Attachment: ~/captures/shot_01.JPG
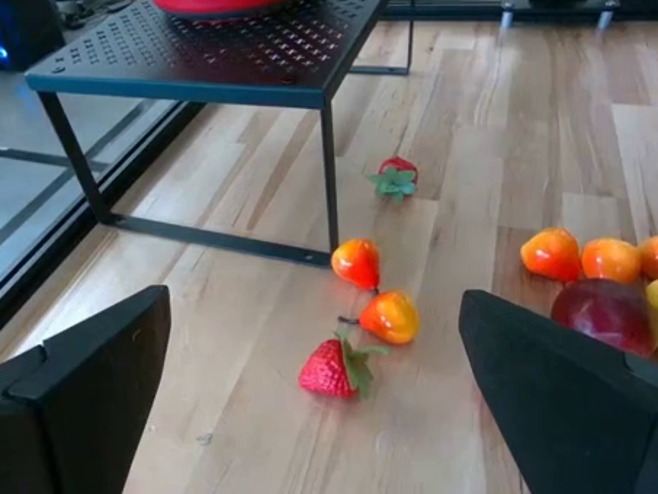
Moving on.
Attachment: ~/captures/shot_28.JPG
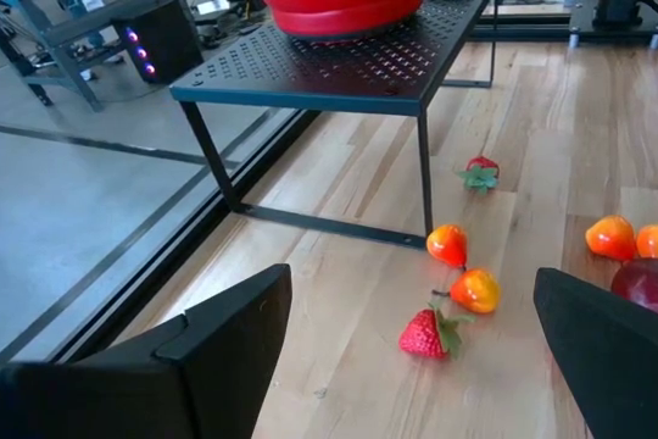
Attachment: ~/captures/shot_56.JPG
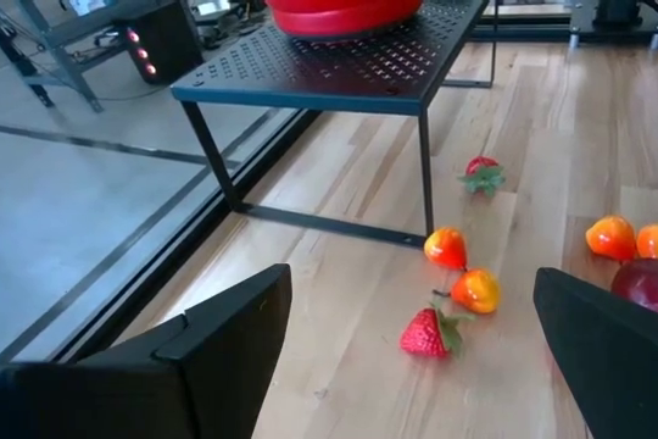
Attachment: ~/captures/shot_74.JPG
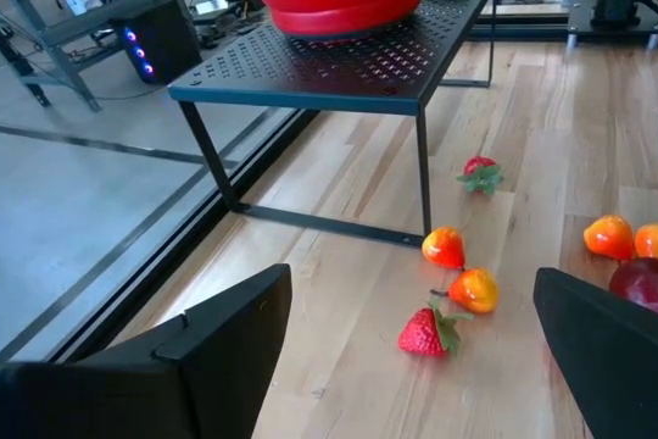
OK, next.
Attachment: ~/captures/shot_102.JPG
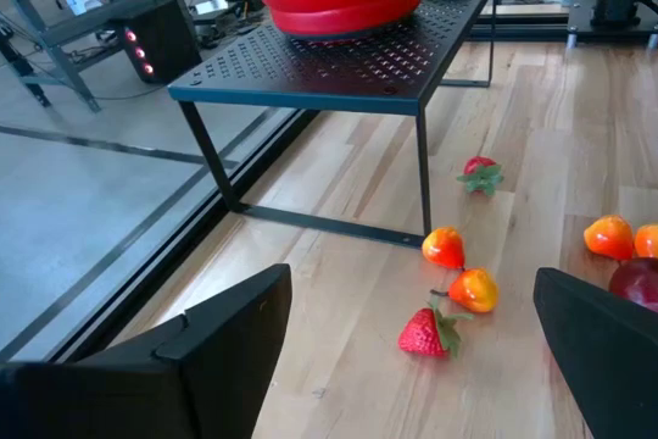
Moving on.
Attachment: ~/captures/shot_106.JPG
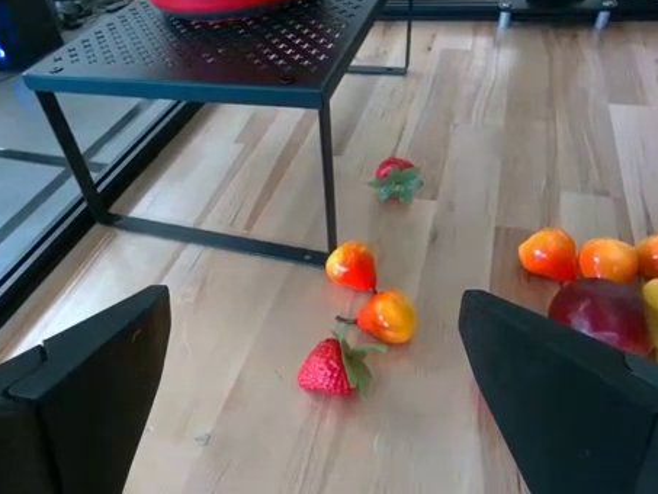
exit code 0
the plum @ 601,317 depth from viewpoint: 24 cm
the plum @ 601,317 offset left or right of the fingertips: 16 cm right
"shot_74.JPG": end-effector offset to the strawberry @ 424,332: 2 cm right, 10 cm down, 12 cm forward
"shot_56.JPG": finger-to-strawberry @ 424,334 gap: 16 cm
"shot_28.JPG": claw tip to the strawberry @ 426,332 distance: 16 cm
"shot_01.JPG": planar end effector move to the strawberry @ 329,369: 2 cm right, 10 cm down
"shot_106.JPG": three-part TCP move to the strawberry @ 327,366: 2 cm right, 10 cm down, 12 cm forward
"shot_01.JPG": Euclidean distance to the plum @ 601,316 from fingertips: 20 cm
